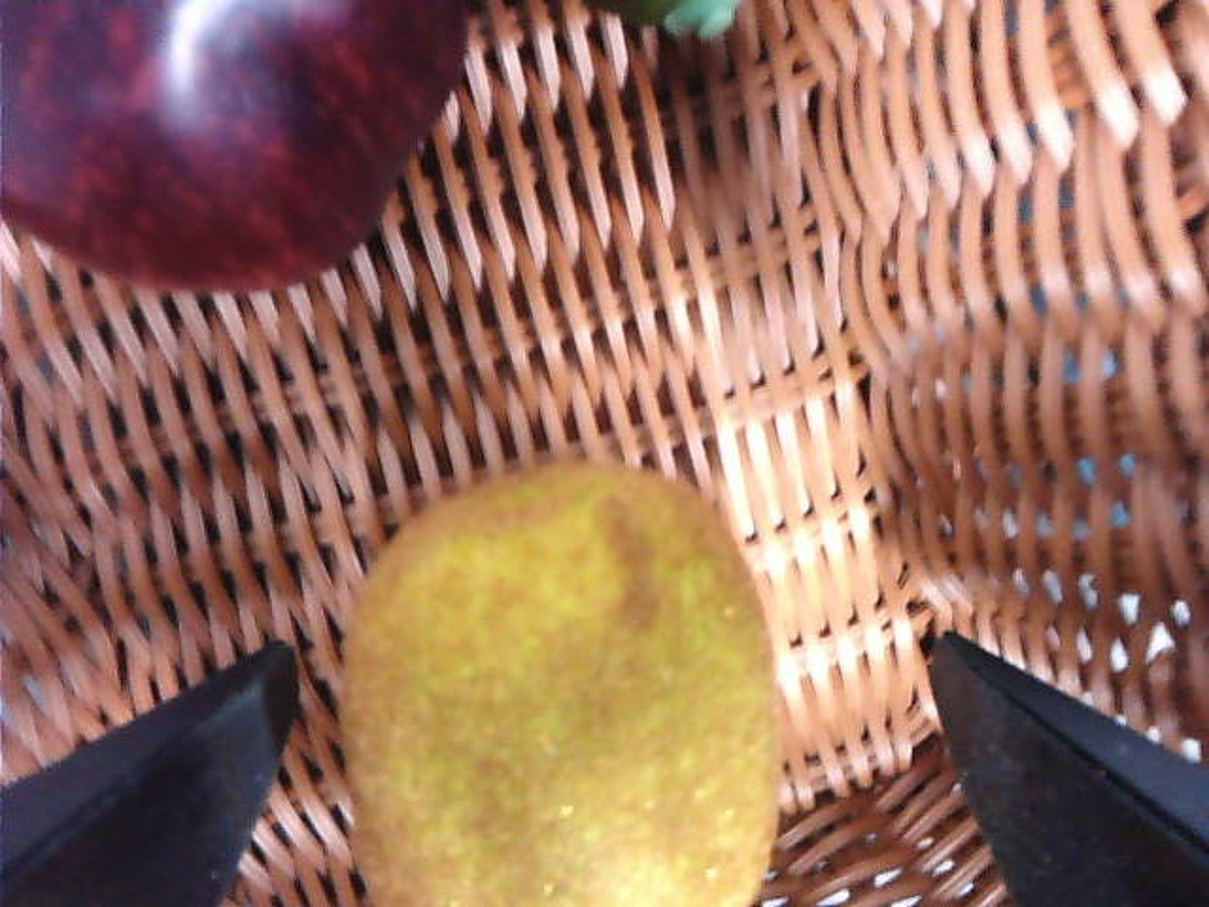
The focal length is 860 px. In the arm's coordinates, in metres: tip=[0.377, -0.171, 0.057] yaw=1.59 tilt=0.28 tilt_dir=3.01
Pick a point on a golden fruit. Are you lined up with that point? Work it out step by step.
Golden fruit: at (563, 696)
Spot straight below the gripper: (625, 660)
Error right in the image ≈ -0.008 m
Error up in the image ≈ 0.005 m (as if seen from straight overhead; perspective puts the point's pixel below the landing spot)
Image right, in the arm's axes = (cos(yaw), sin(yaw)) = (cos(1.59), sin(1.59)) = (-0.019, 1.000)
Image up, in the arm's axes = (-sin(yaw), cos(yaw)) = (-1.000, -0.019)
Move = error right × image right + error up × image up = -0.008 × (-0.019, 1.000) + 0.005 × (-1.000, -0.019) = (-0.005, -0.008) m
New position = tip + move = (0.377, -0.171) + (-0.005, -0.008) = (0.372, -0.179) m
Distance to move = √((-0.005)² + (-0.008)²) = 0.009 m
Lined up (within 0.02 m)? 0.009 < 0.02, so yes
